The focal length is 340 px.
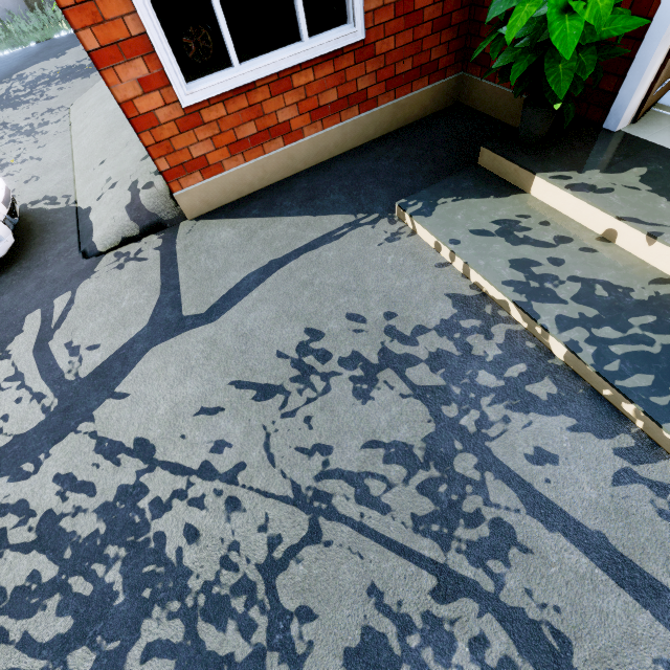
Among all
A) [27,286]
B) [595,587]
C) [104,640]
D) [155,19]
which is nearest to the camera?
[595,587]

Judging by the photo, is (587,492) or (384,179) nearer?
(587,492)

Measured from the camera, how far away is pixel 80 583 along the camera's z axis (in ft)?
6.57

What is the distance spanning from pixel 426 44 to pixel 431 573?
16.6 ft

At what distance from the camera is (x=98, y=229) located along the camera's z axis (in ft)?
13.0

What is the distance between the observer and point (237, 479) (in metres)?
2.20

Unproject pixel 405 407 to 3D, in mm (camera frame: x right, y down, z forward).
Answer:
(484, 499, 2297)

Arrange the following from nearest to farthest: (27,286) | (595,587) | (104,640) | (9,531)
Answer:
(595,587) < (104,640) < (9,531) < (27,286)

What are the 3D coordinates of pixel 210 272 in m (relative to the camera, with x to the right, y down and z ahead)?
(-1.25, -0.63, 3.38)

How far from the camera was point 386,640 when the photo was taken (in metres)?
1.66

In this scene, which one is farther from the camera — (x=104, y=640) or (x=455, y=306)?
(x=455, y=306)

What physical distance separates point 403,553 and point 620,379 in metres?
1.66

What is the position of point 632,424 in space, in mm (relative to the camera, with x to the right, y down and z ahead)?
(1799, 541, 2023)

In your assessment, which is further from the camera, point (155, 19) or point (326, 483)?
point (155, 19)

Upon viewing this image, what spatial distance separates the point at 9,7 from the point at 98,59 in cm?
1659

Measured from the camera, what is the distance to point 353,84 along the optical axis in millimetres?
3760

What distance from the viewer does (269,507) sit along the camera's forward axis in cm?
208

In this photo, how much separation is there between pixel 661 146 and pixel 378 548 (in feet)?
12.9

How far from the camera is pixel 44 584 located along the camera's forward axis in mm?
2027

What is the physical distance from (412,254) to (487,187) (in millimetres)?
1019

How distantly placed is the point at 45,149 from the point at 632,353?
859 centimetres

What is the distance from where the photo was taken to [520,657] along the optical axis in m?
1.55

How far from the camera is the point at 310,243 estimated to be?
3.40 meters
